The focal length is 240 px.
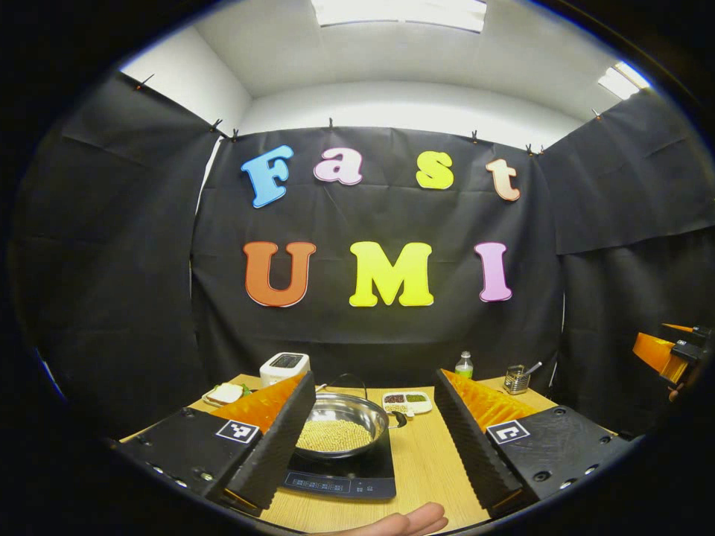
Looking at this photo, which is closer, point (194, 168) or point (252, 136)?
point (194, 168)

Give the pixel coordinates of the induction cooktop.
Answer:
(346,476)

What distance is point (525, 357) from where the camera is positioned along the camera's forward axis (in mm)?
803

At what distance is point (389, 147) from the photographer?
1.061 m

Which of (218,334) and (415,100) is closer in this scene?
(218,334)

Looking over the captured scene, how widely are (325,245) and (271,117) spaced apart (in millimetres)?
1127

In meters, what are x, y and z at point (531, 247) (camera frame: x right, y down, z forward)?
(0.824, -0.117, 0.913)

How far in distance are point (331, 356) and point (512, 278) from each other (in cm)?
87.0

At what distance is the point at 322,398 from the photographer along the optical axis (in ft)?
1.756

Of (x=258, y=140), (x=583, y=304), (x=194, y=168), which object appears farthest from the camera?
(x=258, y=140)

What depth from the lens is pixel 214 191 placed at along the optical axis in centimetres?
101.7

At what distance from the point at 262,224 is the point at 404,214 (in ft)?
2.098

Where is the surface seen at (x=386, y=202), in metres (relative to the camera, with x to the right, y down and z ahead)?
(0.127, -0.330, 1.018)

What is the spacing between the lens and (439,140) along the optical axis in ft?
3.493

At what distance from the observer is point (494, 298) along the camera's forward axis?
889 mm

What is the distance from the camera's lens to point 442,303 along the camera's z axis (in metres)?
0.912

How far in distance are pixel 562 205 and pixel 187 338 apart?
76.11 inches

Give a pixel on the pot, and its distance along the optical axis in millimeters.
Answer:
(337, 423), 472 millimeters

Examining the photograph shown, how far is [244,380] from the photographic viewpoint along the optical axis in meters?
0.758
